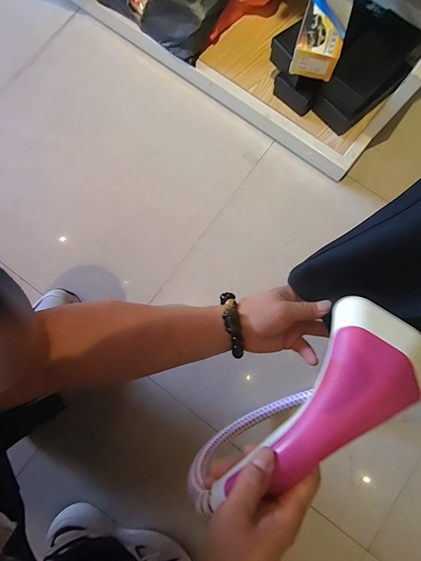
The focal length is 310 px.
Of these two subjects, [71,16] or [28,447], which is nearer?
[28,447]

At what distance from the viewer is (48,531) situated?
544mm

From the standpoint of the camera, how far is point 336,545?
0.602 metres

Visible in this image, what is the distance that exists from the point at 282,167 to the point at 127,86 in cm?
40.2

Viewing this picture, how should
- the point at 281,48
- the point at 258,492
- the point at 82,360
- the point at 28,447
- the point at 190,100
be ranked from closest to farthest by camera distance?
the point at 258,492 → the point at 82,360 → the point at 281,48 → the point at 28,447 → the point at 190,100

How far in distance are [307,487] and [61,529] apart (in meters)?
0.491

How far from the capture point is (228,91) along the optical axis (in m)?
0.641

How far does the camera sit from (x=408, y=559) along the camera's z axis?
0.578 metres

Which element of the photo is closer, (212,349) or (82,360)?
(82,360)

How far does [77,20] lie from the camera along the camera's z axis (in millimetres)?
740

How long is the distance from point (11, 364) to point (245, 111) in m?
0.618

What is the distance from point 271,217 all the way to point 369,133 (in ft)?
0.805

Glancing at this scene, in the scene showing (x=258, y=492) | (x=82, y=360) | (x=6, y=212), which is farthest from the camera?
(x=6, y=212)

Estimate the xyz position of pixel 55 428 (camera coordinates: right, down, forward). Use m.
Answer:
(-0.271, 0.257, 0.560)

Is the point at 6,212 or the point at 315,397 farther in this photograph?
the point at 6,212

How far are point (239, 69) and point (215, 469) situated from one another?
0.718 meters

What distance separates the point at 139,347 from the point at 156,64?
66.1 cm

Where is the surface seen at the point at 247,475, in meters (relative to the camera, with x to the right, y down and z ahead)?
(0.030, 0.156, 0.256)

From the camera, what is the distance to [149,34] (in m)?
0.655

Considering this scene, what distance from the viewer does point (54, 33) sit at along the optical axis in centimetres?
76.5

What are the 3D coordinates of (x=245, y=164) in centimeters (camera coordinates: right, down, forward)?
(8.0, -26.0, 68.3)

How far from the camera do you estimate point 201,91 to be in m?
0.662

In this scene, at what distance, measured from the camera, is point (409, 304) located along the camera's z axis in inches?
9.58
